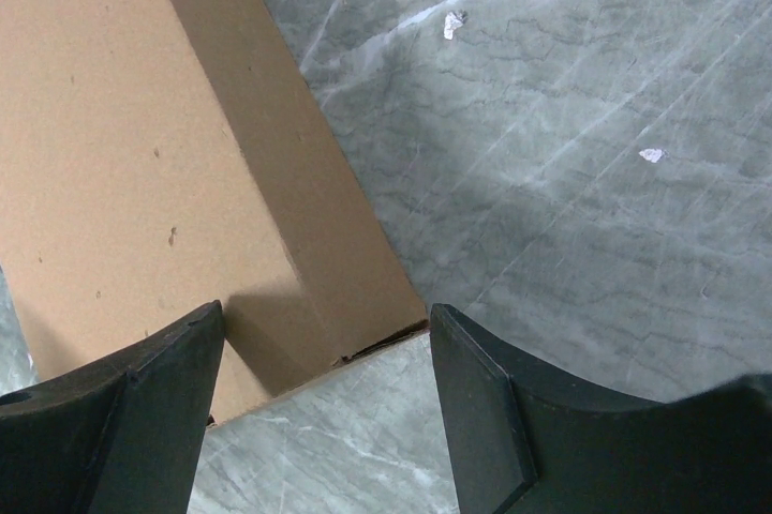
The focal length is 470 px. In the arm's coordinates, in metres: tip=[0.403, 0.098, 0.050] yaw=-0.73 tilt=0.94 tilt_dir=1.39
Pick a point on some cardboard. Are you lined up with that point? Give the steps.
Cardboard: at (169, 197)
Spot straight below the gripper: (329, 313)
Error right in the image ≈ -0.049 m
Error up in the image ≈ 0.037 m
Image right, in the arm's axes = (cos(yaw), sin(yaw)) = (cos(-0.73), sin(-0.73)) = (0.745, -0.667)
Image up, in the arm's axes = (-sin(yaw), cos(yaw)) = (0.667, 0.745)
Move = error right * image right + error up * image up = -0.049 * (0.745, -0.667) + 0.037 * (0.667, 0.745) = (-0.012, 0.060) m
New position = tip + move = (0.403, 0.098) + (-0.012, 0.060) = (0.391, 0.158) m
Length of the move = sqrt((-0.012)^2 + 0.060^2) = 0.061 m
Lined up (within 0.02 m)? 0.061 >= 0.02, so no
